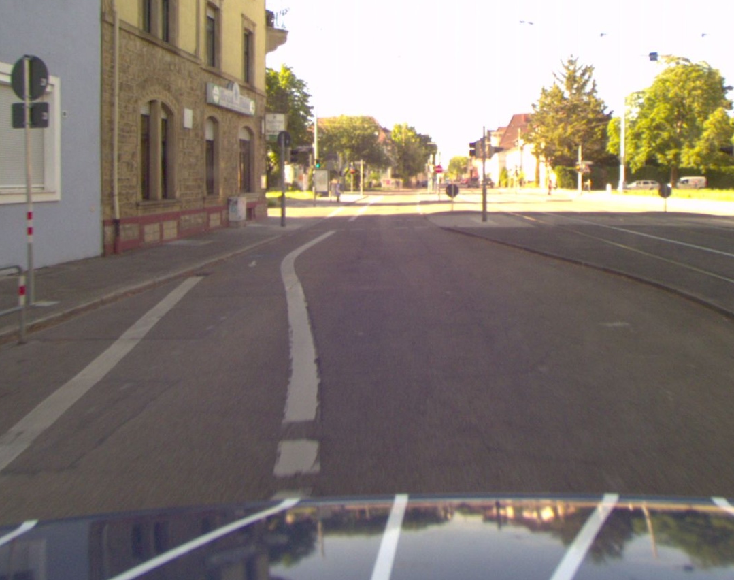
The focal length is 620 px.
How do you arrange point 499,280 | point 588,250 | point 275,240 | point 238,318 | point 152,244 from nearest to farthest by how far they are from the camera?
1. point 238,318
2. point 499,280
3. point 588,250
4. point 152,244
5. point 275,240

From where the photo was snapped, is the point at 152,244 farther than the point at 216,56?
No

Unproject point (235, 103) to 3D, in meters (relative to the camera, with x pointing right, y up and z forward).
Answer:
(-4.35, 6.19, 20.03)

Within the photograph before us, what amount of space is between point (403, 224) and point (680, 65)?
4639 cm

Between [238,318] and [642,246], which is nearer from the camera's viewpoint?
[238,318]

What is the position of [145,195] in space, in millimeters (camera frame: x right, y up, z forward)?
(-5433, 2400, 15469)

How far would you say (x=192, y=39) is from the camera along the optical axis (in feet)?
55.1

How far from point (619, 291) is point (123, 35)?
37.7 feet

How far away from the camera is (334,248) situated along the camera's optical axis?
15.7 metres

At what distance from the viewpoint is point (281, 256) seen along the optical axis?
1441 cm

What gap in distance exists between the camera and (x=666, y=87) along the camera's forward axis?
55.8 meters

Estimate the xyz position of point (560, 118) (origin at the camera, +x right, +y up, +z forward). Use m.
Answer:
(23.82, 21.14, 72.67)

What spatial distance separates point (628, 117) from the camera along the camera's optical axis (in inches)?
2204

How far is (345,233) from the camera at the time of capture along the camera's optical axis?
63.8 feet

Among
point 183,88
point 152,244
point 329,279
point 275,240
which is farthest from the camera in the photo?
point 275,240

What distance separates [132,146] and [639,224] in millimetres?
15348

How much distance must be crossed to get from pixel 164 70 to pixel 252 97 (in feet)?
24.3

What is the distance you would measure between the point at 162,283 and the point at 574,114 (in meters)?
70.9

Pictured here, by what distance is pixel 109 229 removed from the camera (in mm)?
13378

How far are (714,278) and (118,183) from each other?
11794mm

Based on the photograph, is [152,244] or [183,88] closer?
[152,244]

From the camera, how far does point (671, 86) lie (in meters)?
58.1

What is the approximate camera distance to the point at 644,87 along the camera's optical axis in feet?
196
